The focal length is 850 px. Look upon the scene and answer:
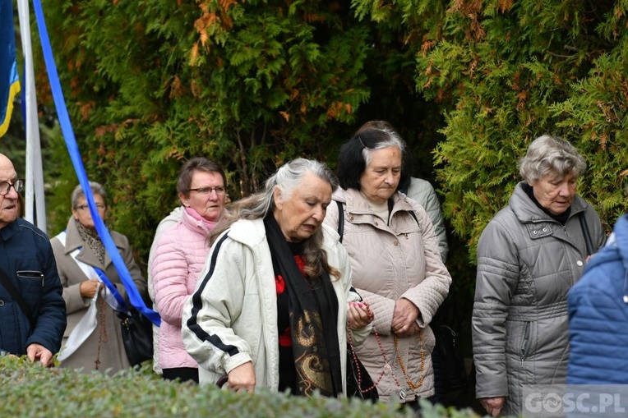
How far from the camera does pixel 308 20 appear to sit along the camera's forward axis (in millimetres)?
6700

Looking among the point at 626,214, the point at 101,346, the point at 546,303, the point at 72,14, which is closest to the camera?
the point at 626,214

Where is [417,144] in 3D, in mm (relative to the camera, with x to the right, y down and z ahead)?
(863, -532, 7071)

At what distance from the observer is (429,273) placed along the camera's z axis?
17.0 ft

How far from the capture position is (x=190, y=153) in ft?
23.7

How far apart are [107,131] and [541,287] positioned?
16.4 feet

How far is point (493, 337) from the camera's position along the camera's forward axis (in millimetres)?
4578

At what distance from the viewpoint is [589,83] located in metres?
4.83

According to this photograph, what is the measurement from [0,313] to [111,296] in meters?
1.95

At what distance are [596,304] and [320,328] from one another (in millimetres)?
1411

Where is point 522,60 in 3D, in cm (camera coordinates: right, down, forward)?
(128, -92, 525)

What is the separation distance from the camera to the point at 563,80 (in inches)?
200

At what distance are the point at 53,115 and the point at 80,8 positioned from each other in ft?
7.87

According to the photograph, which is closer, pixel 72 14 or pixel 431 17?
pixel 431 17

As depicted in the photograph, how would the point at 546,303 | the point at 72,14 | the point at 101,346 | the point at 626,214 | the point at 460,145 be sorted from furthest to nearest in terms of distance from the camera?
1. the point at 72,14
2. the point at 101,346
3. the point at 460,145
4. the point at 546,303
5. the point at 626,214

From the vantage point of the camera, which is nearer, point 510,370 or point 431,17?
point 510,370

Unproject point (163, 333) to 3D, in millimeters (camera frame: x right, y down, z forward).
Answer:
(-982, 814, 5546)

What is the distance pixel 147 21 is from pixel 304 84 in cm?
166

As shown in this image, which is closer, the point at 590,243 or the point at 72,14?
the point at 590,243

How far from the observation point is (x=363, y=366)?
4.73 m

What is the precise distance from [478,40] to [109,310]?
3.54 meters

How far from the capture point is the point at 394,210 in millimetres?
5098

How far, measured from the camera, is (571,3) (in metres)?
4.83
